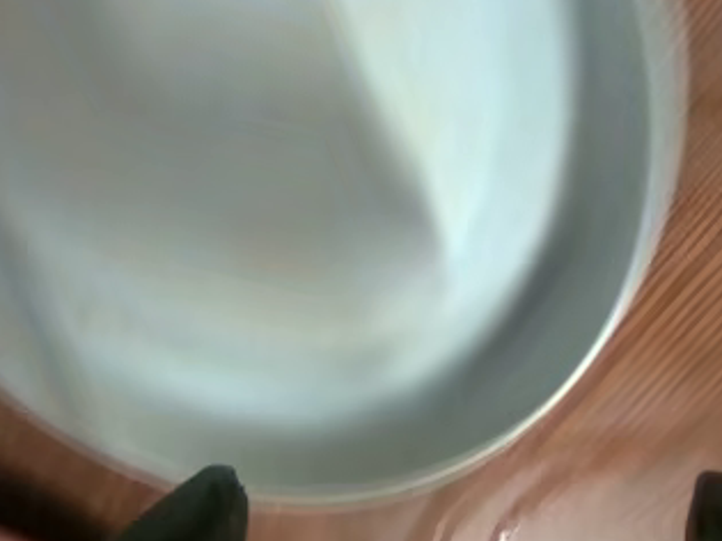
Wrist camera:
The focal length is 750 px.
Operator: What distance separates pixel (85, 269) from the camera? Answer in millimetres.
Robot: I'd say 215 mm.
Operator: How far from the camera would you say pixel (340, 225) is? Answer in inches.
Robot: 7.1 in.
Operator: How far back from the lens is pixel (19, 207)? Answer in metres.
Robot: The camera is 0.213 m from pixel (19, 207).
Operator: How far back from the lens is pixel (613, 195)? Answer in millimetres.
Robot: The camera is 154 mm from pixel (613, 195).
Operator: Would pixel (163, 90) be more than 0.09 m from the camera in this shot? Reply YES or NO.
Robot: YES
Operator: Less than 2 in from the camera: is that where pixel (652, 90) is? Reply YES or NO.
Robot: NO
